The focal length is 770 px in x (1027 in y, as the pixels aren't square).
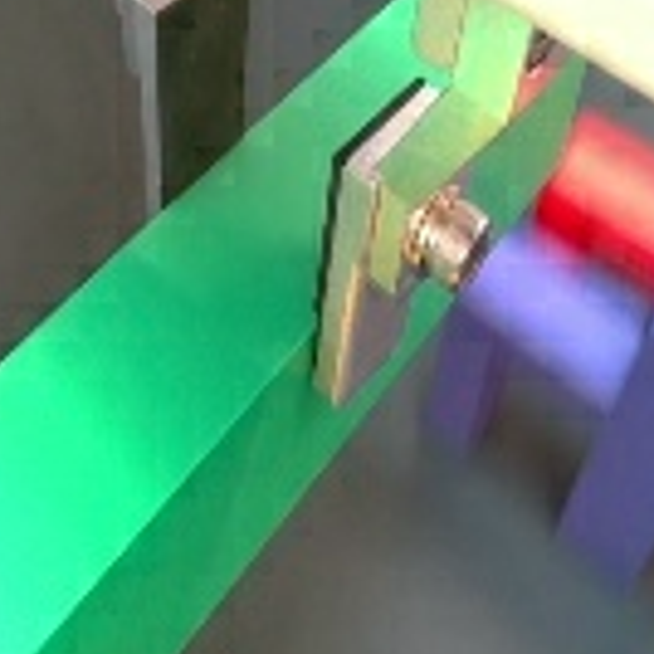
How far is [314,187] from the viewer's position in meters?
0.176

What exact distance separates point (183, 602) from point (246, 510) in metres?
0.020

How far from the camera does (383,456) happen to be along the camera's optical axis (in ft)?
1.073

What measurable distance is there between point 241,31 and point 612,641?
0.221 m

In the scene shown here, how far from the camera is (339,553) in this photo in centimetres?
30.1

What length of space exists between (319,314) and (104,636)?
0.062 m

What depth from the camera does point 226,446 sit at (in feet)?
0.459

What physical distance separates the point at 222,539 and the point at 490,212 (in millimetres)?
103

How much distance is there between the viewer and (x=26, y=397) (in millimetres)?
136

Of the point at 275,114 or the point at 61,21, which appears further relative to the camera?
the point at 61,21

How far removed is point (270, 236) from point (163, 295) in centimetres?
2.6

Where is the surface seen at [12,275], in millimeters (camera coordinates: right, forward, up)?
(-116, 273, 15)

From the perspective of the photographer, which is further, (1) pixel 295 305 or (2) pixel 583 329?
(2) pixel 583 329

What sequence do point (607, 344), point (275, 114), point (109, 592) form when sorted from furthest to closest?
point (607, 344) > point (275, 114) > point (109, 592)

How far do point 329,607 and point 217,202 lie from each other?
15.7 cm

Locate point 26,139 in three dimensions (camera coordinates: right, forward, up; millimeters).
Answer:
(-113, 281, 53)

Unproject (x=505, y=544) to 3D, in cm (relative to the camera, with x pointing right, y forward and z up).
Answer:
(7.0, 31.0, -6.5)

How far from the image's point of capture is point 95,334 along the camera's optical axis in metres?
0.146

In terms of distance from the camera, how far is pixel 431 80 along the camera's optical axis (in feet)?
0.677

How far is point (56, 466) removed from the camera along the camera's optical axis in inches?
5.08

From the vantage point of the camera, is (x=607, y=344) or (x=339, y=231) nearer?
(x=339, y=231)

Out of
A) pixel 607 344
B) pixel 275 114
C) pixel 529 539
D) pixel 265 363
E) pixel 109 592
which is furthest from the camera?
pixel 529 539

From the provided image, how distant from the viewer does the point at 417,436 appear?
13.15 inches
